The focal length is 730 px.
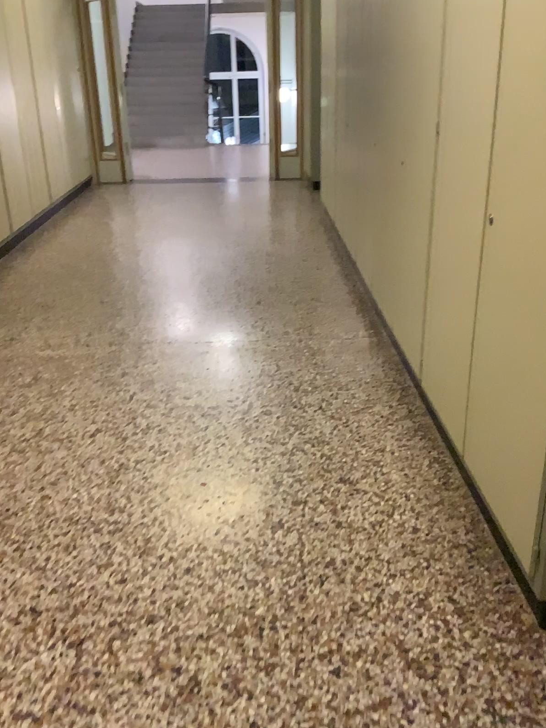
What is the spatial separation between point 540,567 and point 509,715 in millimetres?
367

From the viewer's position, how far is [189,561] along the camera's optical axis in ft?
7.30

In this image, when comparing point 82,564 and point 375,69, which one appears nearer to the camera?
point 82,564

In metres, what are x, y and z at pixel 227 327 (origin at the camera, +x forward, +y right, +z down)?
(4.14, -0.26, -0.21)

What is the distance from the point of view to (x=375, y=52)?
3840 millimetres

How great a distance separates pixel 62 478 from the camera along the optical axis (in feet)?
8.83

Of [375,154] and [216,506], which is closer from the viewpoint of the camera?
[216,506]

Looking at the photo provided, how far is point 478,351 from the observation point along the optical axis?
2227mm

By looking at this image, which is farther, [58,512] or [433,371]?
[433,371]

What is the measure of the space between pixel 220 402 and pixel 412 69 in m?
1.62

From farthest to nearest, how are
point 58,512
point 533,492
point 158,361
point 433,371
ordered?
1. point 158,361
2. point 433,371
3. point 58,512
4. point 533,492

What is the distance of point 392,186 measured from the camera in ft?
11.4

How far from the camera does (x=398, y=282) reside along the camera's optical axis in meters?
3.39

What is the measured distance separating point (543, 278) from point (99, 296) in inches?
138

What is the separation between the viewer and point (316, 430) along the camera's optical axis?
2993 millimetres

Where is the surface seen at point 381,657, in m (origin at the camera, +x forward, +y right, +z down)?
(1.84, 0.28, 0.74)

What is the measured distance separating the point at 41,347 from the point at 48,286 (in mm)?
1159

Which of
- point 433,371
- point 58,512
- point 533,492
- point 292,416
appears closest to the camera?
point 533,492

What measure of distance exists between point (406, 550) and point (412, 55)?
77.7 inches

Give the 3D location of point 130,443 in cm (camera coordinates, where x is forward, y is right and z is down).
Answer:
(293, -57, 32)

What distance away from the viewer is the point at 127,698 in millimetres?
1737

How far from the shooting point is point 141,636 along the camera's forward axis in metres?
1.93

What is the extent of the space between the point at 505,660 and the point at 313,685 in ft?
1.60
